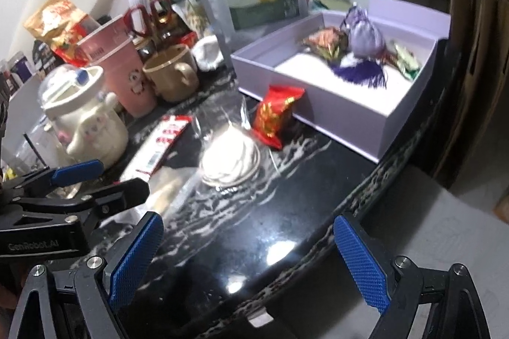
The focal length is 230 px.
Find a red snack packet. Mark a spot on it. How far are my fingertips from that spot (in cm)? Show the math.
Where the fingertips would meet: at (250, 211), depth ≈ 12.9 cm
Red snack packet: at (273, 113), depth ≈ 22.7 cm
Ahead = object depth - fingertip depth = 22.7 - 12.9 = 9.8 cm
Right of the fingertips ≈ 2.3 cm
Down from the fingertips ≈ -7.1 cm
Total distance = √(ahead² + right² + down²) = √(9.8² + 2.3² + (-7.1)²) = 12.3 cm
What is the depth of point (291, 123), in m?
0.263
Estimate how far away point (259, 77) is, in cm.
27.1
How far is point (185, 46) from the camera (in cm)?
34.7
